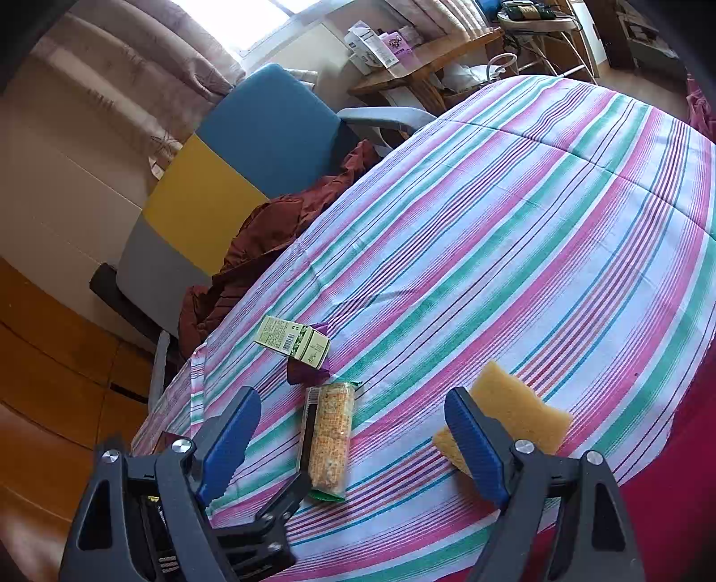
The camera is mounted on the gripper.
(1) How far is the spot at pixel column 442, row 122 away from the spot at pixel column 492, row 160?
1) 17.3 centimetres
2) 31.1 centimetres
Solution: 1) 17.3 centimetres
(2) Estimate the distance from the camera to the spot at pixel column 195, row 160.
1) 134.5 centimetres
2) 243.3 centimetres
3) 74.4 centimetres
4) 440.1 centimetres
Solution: 3) 74.4 centimetres
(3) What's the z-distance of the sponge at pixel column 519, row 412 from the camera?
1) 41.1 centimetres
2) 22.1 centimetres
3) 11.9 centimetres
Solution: 3) 11.9 centimetres
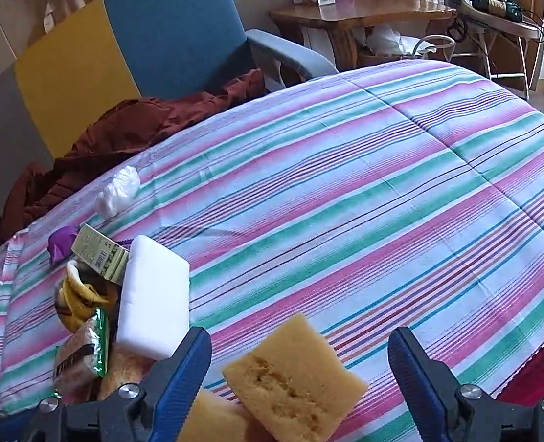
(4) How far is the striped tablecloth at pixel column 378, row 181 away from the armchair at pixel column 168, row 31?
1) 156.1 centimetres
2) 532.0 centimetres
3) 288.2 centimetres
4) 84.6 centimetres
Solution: 4) 84.6 centimetres
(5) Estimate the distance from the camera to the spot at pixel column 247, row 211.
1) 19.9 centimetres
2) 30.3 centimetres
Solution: 2) 30.3 centimetres
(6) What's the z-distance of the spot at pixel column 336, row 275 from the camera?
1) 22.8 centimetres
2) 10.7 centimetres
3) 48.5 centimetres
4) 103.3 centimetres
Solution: 1) 22.8 centimetres
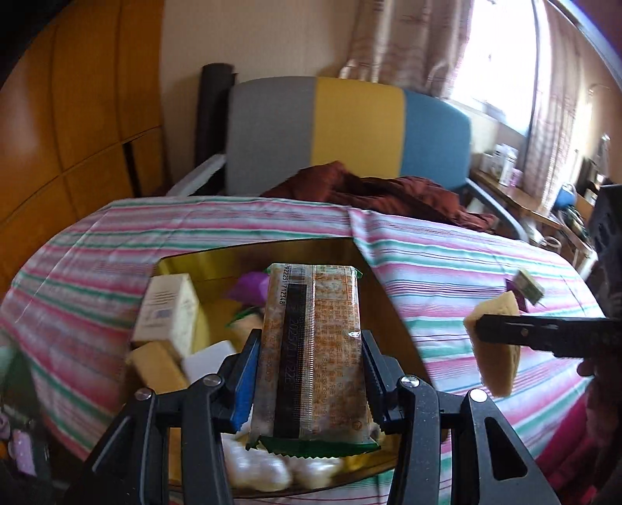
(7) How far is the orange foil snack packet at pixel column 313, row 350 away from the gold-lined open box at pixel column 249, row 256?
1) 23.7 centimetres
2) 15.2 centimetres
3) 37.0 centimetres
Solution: 1) 23.7 centimetres
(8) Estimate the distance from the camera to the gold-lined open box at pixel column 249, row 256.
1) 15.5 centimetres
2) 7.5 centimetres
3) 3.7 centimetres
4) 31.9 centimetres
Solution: 4) 31.9 centimetres
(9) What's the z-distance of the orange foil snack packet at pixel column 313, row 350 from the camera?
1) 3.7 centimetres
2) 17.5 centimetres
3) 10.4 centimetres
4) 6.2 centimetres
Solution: 3) 10.4 centimetres
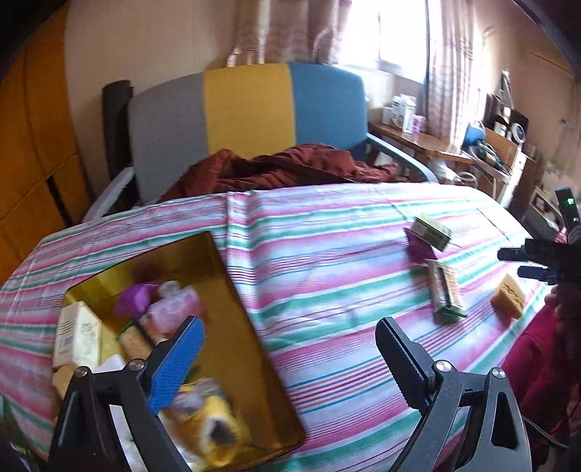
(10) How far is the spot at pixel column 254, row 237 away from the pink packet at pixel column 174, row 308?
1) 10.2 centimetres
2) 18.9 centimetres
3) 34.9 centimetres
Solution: 2) 18.9 centimetres
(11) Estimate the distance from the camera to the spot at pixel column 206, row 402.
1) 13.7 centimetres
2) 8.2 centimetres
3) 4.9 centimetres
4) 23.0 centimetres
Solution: 1) 13.7 centimetres
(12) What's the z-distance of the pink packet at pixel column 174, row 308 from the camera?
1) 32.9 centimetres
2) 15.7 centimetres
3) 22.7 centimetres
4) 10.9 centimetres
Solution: 3) 22.7 centimetres
